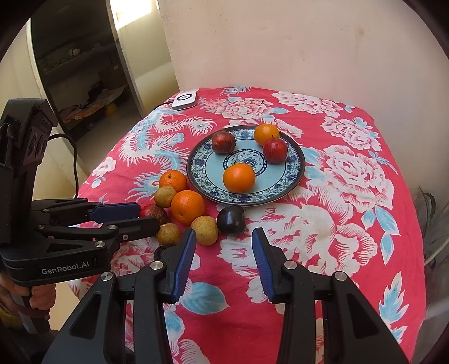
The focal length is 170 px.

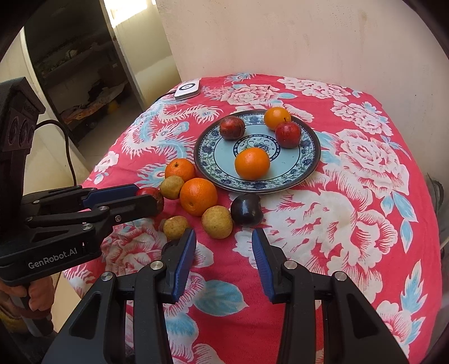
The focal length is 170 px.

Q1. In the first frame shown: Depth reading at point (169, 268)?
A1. ~77 mm.

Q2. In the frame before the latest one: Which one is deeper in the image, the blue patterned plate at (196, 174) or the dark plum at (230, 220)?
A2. The blue patterned plate.

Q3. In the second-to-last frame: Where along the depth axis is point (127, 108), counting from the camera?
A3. ~2268 mm.

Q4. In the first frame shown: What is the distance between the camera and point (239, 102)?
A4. ~360 mm.

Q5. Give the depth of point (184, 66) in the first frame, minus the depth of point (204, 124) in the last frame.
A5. 142 mm.

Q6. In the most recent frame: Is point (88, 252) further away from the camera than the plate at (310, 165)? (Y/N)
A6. N.

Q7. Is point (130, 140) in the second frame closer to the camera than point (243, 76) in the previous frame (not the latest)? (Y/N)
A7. Y.

